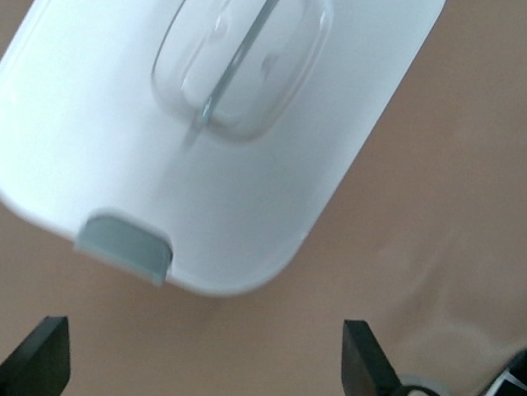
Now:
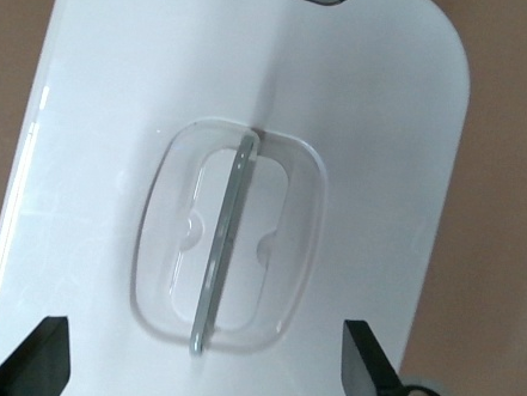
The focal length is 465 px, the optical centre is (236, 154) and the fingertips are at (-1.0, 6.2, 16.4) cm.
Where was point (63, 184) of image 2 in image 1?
out of view
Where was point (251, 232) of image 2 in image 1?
[262, 47]
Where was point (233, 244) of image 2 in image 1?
[246, 51]
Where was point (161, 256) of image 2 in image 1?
[186, 43]
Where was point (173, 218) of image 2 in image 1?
[206, 13]
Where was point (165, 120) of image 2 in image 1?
out of view
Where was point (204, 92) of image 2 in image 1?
out of view
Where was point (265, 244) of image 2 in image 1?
[268, 62]
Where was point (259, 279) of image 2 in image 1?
[257, 87]
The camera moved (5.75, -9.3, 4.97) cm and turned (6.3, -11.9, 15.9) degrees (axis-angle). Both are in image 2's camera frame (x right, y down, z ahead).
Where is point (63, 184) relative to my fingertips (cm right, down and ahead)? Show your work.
Same point in image 1: out of view, so can't triangulate
Depth ≈ 24.2 cm
Right of the camera = (x - centre x) * depth / focal length = (63 - 236) * 24.2 / 465 = -9.0 cm
Down from the camera = (y - centre y) * depth / focal length = (184 - 154) * 24.2 / 465 = 1.6 cm
Offset = (right, down, depth) - fingertips = (-9.0, 1.6, 24.2) - (-1.0, 6.2, 16.4) = (-8.0, -4.6, 7.8) cm
If I closed now, would that point be between the fingertips? no
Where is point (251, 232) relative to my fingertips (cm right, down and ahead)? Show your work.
Same point in image 1: (262, 47)
Lens distortion: small
With the camera's turn undone = (262, 47) rotated by (-6.3, 11.9, -15.9) degrees = (335, 81)
Shift in y = 81 - 232 = -151 px
Pixels from centre = 81 - 154 = -73 px
Depth = (focal length * move down - pixels from centre * move ahead) / shift = (465 * (-9.3) - (-73) * 4.97) / (-151) = (-4324.5 - (-362.81)) / (-151) = -3961.69 / (-151) = 26.2 cm
Right of the camera = (x - centre x) * depth / focal length = (251 - 236) * 26.2 / 465 = 0.8 cm
Down from the camera = (y - centre y) * depth / focal length = (232 - 154) * 26.2 / 465 = 4.4 cm
Offset = (right, down, depth) - fingertips = (0.8, 4.4, 26.2) - (-1.0, 6.2, 16.4) = (1.8, -1.8, 9.8) cm
If I closed now, would that point be between the fingertips? no
